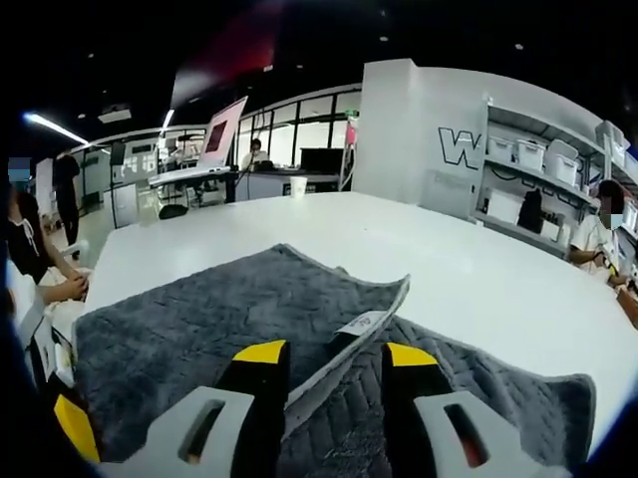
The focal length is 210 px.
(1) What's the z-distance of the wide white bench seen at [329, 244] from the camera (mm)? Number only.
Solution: 391
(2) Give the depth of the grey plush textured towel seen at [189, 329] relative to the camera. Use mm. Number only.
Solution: 149
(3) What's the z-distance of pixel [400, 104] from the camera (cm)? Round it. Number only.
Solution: 206
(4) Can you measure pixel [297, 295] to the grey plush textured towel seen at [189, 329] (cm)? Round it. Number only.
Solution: 12
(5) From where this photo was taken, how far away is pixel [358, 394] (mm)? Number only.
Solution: 119
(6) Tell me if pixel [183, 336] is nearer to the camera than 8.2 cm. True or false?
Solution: False.
